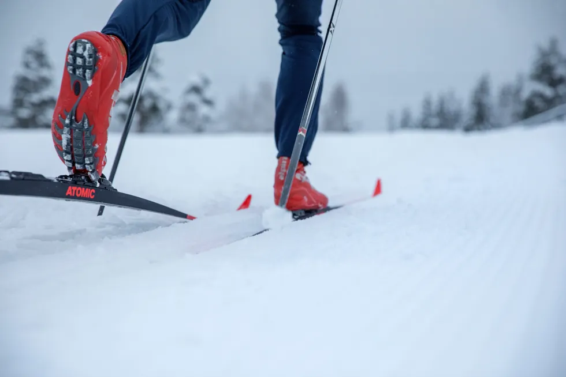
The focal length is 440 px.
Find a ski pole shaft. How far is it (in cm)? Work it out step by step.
Position in the image: (129, 121)
Edge pixels: (100, 215), (152, 48)
Size in pixels = √((152 − 100)² + (215 − 48)²) = 175 px
True size ≈ 49.4 cm
Distance from the camera = focal length × true size ÷ size in pixels = 440 × 49.4 ÷ 175 = 124.2 cm
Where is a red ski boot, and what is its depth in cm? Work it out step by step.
Position in the image: (87, 101)
Edge pixels: (75, 173), (99, 33)
Size in pixels = √((99 − 75)² + (173 − 33)²) = 142 px
True size ≈ 27.9 cm
Distance from the camera = focal length × true size ÷ size in pixels = 440 × 27.9 ÷ 142 = 86.5 cm
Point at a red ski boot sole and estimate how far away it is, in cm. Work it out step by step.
Position in the image: (72, 125)
Edge pixels: (75, 170), (80, 39)
Size in pixels = √((80 − 75)² + (170 − 39)²) = 131 px
True size ≈ 25.8 cm
Distance from the camera = focal length × true size ÷ size in pixels = 440 × 25.8 ÷ 131 = 86.7 cm
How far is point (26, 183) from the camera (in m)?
0.786
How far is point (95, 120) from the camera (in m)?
0.888
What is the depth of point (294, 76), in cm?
124.0
